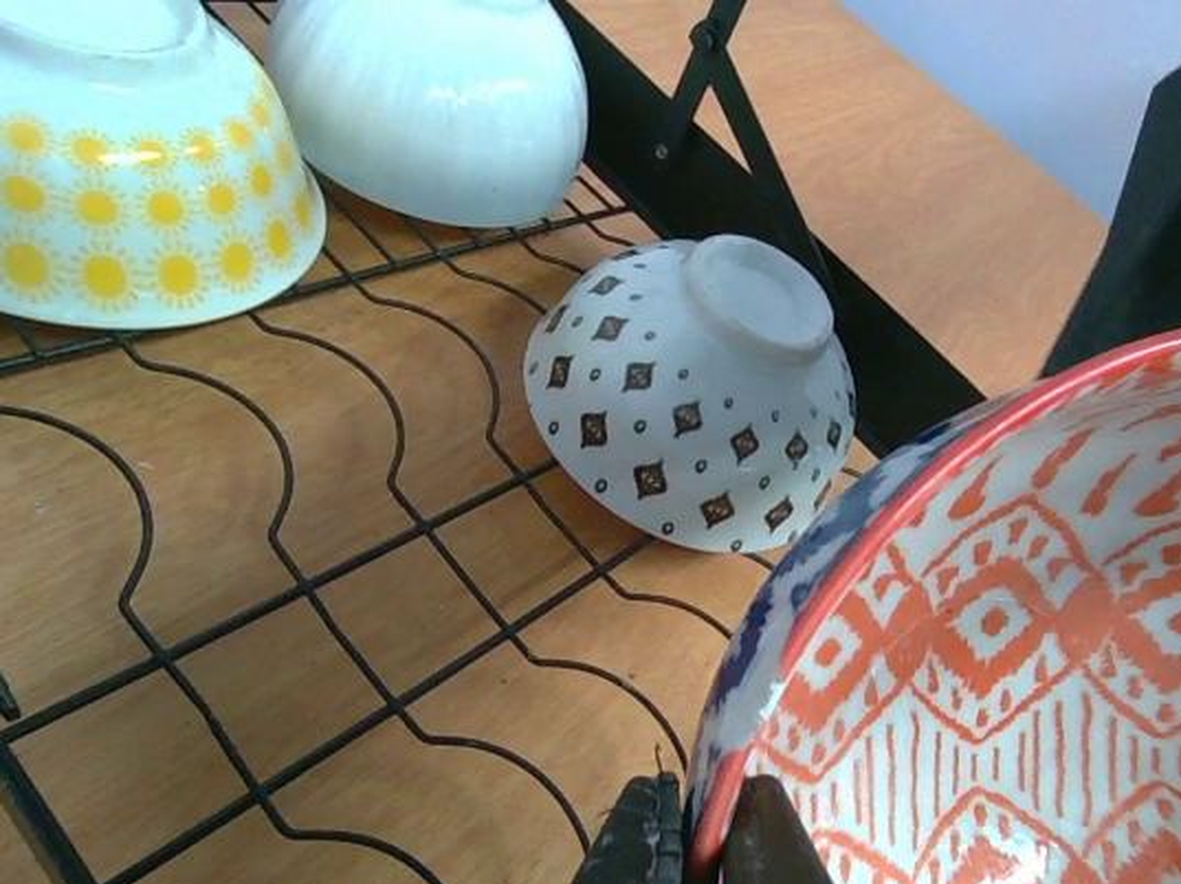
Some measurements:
The estimated width of the diamond-dotted bowl @ (693, 396) is 101mm.
Measured from the camera, the yellow sun-patterned bowl @ (133, 188) is 211mm away.
From the white bowl @ (429, 100) to the yellow sun-patterned bowl @ (133, 188) it is 95mm.
